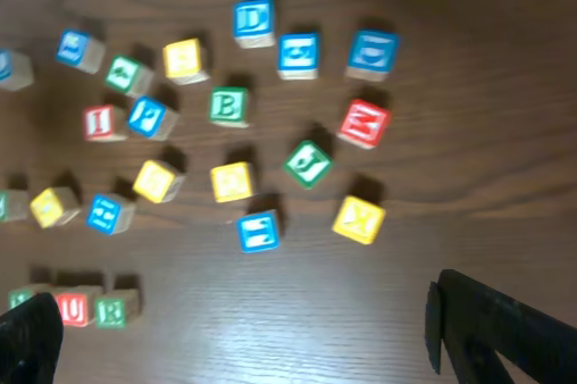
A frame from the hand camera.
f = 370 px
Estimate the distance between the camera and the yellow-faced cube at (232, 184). ~31.8 cm.
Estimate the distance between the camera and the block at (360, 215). ~29.0 cm.
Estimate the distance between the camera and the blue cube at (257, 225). ~31.2 cm.
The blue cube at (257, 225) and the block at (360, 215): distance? ~8.4 cm.
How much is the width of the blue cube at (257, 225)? ~3.3 cm.
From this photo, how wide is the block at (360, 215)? ~3.3 cm.
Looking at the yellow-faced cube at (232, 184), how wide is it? ~3.5 cm.
